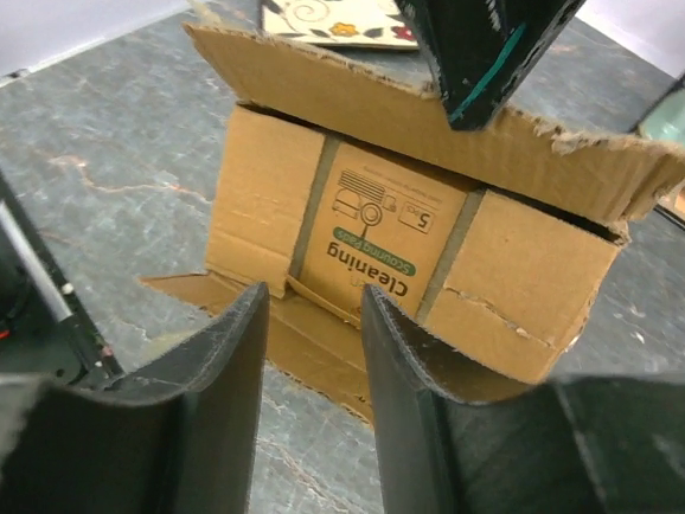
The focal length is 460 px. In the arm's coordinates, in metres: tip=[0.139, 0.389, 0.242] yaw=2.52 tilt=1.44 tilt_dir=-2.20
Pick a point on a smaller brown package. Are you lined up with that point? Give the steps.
Smaller brown package: pixel (417, 242)
Where the gripper would land, going straight down: (297, 427)
Offset right in the picture ≈ 0.054 m
Offset up in the picture ≈ 0.056 m
Picture right, in the arm's axes = (cos(yaw), sin(yaw)) = (cos(2.52), sin(2.52)) = (-0.813, 0.582)
Picture up, in the arm's axes = (-sin(yaw), cos(yaw)) = (-0.582, -0.813)
Move = offset right × picture right + offset up × picture up = 0.054 × (-0.813, 0.582) + 0.056 × (-0.582, -0.813) = (-0.076, -0.014) m
Target = tip + move = (0.139, 0.389) + (-0.076, -0.014) = (0.063, 0.375) m
Distance to move = √((-0.076)² + (-0.014)²) = 0.077 m
Lined up (within 0.02 m)? 0.077 ≥ 0.02, so no
